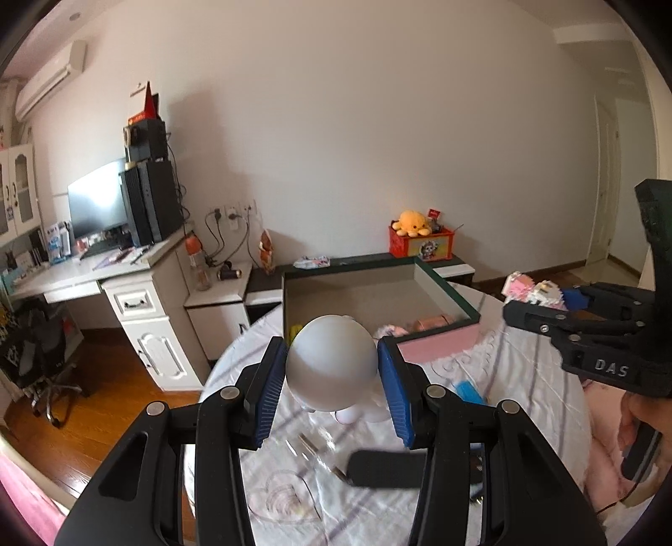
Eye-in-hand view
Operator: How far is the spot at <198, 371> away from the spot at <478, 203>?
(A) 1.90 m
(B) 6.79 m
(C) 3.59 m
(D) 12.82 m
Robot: A
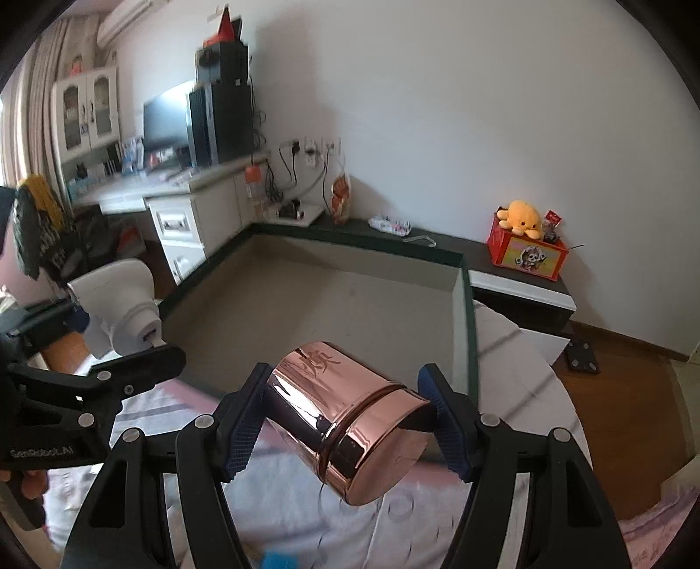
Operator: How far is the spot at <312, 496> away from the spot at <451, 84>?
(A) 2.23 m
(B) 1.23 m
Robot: B
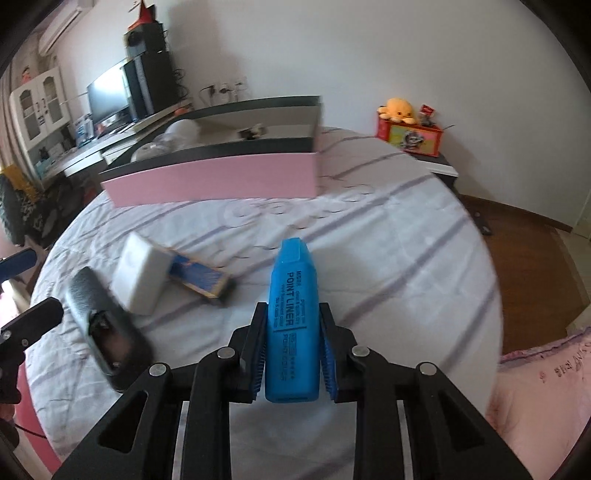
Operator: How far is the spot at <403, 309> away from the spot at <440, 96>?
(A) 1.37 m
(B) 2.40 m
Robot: A
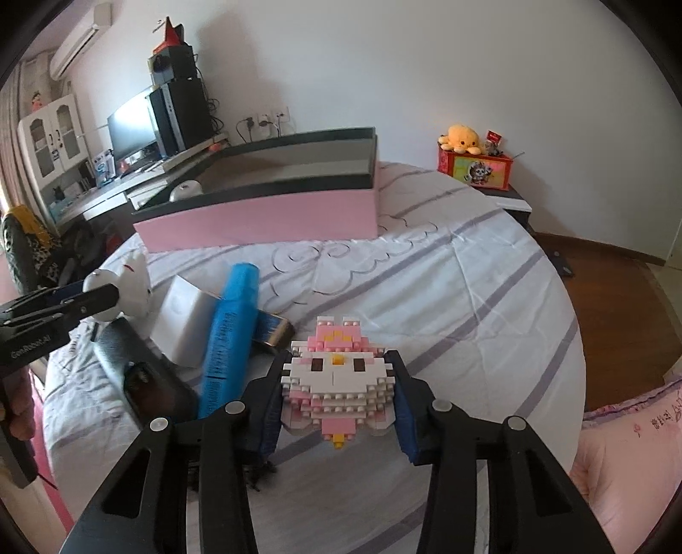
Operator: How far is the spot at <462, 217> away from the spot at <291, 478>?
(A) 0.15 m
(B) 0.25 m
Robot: B
